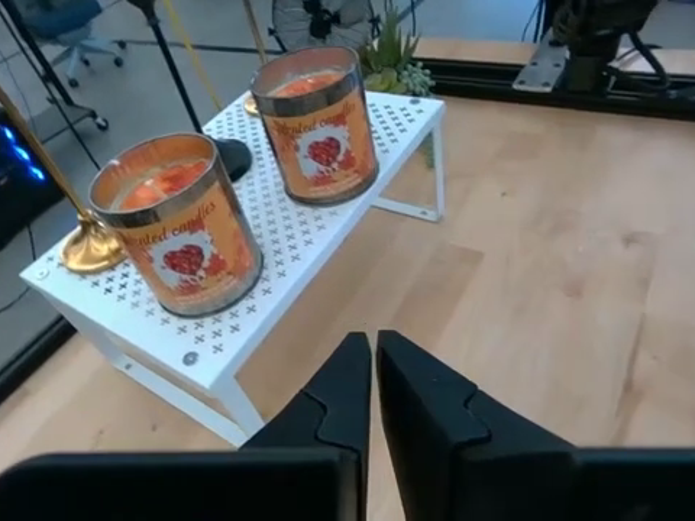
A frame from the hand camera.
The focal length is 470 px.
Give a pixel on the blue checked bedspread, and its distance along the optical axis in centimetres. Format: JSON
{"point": null, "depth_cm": null}

